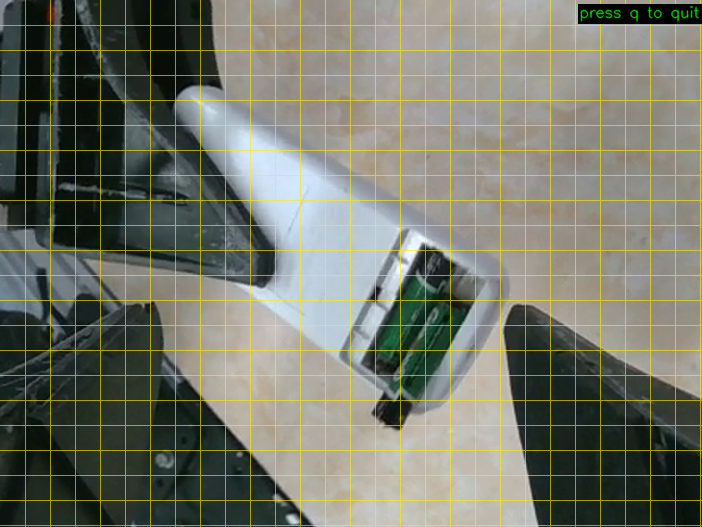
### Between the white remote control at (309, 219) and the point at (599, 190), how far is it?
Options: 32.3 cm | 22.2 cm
22.2 cm

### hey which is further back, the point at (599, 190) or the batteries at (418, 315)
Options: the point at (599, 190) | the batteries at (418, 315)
the point at (599, 190)

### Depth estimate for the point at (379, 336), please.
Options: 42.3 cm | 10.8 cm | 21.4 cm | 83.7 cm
21.4 cm

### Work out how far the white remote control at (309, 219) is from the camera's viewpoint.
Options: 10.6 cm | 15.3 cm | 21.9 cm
21.9 cm

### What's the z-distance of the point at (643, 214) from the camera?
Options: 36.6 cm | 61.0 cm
36.6 cm

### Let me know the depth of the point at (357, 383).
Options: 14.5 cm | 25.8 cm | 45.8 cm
45.8 cm

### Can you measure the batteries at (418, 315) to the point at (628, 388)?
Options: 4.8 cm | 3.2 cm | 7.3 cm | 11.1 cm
11.1 cm

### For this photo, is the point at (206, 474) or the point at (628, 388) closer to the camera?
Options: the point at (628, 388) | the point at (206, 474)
the point at (628, 388)

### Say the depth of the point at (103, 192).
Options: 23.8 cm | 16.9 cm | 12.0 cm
23.8 cm

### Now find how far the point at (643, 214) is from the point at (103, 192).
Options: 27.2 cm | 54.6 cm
27.2 cm

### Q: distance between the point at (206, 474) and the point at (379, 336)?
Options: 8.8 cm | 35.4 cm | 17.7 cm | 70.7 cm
35.4 cm

